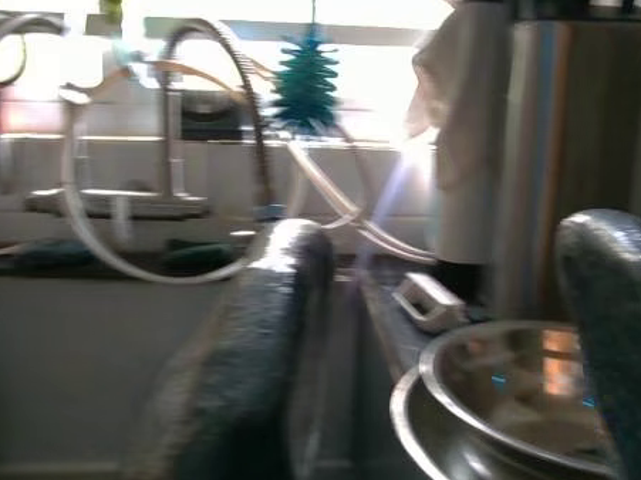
Query: The spot at pixel (491, 6) is less than 100 centimetres from camera, true? (yes/no)
Result: yes
Query: I'd like the distance from the camera to the spot at pixel (475, 263). No need to be exact. Spell it out.
Result: fifty centimetres
Query: camera to the spot at pixel (508, 394) longer than camera to the spot at pixel (613, 330)? (yes/no)
Result: yes
